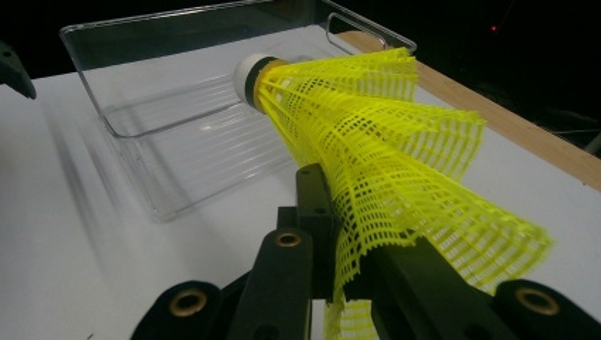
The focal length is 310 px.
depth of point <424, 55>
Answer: around 141.6 cm
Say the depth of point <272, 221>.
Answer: around 22.2 cm
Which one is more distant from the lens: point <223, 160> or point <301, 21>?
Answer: point <301, 21>
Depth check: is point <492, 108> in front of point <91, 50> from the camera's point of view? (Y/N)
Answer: N
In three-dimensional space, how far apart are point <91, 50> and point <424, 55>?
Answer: around 144.5 cm
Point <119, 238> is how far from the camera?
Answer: around 20.0 cm
